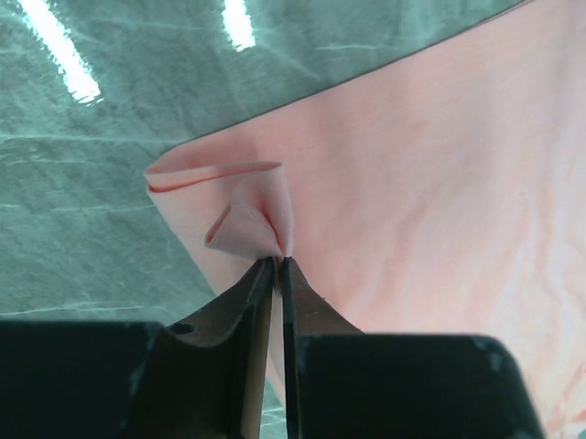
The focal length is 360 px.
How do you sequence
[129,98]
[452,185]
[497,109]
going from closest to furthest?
[129,98] → [497,109] → [452,185]

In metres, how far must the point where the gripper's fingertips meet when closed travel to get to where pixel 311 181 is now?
0.072

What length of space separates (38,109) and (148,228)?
74 millimetres

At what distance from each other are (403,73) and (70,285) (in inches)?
8.57

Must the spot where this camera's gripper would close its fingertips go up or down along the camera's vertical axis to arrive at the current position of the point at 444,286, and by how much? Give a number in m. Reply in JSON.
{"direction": "down", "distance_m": 0.034}

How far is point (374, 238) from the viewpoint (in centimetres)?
23.8

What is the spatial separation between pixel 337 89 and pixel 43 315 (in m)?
0.210

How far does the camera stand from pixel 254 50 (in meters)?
0.165

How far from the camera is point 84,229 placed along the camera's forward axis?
18.7cm

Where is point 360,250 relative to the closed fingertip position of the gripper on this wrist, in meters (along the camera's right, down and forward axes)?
(0.052, 0.001, 0.091)

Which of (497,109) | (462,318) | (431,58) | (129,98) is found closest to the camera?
(129,98)

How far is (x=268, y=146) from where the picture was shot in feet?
0.622

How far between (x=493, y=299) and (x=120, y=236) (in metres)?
0.296

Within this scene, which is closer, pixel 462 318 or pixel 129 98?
pixel 129 98

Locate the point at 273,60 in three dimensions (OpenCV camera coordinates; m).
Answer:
(-0.009, -0.076, 0.169)

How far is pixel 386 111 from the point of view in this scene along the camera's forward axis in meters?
0.195

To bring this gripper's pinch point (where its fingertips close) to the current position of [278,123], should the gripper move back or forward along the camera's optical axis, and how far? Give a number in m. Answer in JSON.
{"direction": "forward", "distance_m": 0.035}

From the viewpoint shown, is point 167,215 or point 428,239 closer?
point 167,215

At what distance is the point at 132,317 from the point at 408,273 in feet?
0.630

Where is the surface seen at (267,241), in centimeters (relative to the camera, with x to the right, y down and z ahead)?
(-0.9, 0.7, 13.4)

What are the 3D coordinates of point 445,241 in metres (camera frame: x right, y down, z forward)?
(0.110, 0.014, 0.256)

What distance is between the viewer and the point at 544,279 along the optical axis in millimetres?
309

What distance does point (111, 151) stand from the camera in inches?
6.75

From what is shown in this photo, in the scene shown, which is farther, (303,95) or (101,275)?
(101,275)

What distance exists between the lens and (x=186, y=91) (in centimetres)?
16.6

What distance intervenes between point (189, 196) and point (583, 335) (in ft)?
1.438

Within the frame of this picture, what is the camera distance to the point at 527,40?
0.195 meters
